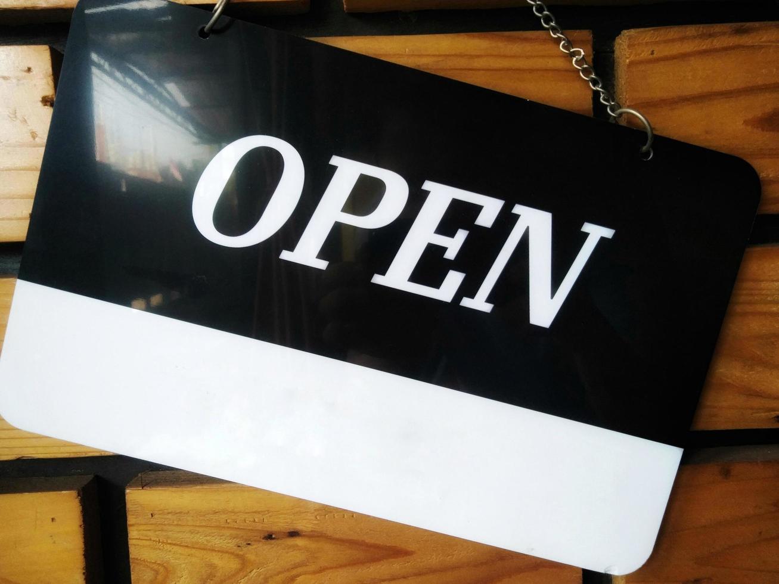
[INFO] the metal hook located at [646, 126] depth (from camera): 194 millimetres
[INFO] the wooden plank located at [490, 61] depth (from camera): 203 millimetres
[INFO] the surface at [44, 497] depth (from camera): 214 millimetres
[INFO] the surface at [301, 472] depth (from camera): 205 millimetres
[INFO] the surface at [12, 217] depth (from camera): 206 millimetres
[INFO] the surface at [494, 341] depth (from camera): 201 millimetres
